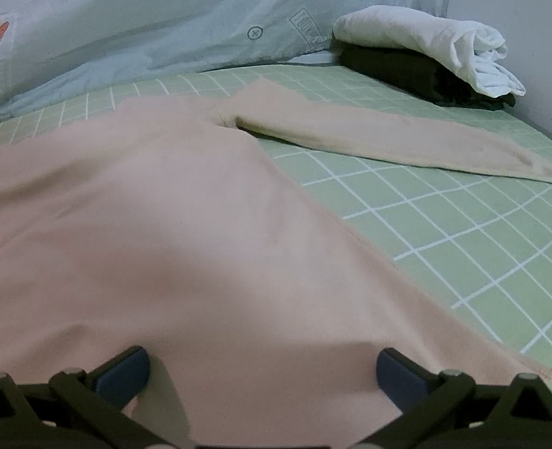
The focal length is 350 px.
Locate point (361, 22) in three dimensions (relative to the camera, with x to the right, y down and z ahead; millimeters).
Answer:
(159, -377, 561)

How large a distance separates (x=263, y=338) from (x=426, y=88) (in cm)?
51.1

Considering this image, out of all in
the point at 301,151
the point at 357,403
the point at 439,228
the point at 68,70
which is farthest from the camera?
the point at 68,70

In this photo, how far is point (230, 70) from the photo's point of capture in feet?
1.841

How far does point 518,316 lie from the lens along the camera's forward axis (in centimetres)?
16.9

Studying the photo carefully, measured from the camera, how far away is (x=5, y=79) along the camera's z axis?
378 mm

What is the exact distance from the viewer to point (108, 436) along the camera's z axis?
0.052 m

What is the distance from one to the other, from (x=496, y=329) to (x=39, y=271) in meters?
0.251

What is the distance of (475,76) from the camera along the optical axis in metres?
0.425

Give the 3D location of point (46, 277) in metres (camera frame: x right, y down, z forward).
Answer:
(-0.117, 0.024, 0.151)

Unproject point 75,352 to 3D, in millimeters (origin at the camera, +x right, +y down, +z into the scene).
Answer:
(-85, 52, 123)

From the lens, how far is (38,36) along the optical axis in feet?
1.217

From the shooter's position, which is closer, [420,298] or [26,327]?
[26,327]

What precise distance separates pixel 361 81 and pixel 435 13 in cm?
35.1

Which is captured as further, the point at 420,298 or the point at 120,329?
the point at 420,298

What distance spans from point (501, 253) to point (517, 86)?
1.621 ft

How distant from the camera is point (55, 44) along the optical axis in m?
0.394

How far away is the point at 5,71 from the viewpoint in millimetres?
370

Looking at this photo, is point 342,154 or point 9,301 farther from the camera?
point 342,154

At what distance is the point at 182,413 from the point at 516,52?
0.789 metres

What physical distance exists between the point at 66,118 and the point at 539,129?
2.629 feet

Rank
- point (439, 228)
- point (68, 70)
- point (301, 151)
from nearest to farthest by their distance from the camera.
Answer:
point (439, 228), point (301, 151), point (68, 70)

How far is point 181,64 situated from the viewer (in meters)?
0.525
